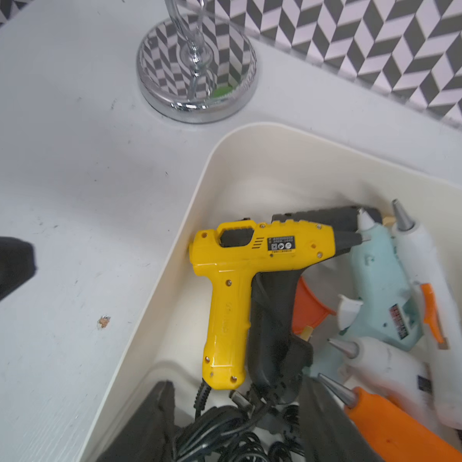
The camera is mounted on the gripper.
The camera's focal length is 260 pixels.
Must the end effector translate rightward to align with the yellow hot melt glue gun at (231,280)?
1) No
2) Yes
2)
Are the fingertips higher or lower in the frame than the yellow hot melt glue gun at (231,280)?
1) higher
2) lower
2)
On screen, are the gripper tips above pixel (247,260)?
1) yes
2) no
2)
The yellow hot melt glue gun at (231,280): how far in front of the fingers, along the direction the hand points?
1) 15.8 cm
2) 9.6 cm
2)
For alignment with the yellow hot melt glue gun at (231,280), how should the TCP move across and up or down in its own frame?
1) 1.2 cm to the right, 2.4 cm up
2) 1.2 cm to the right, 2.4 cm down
2)
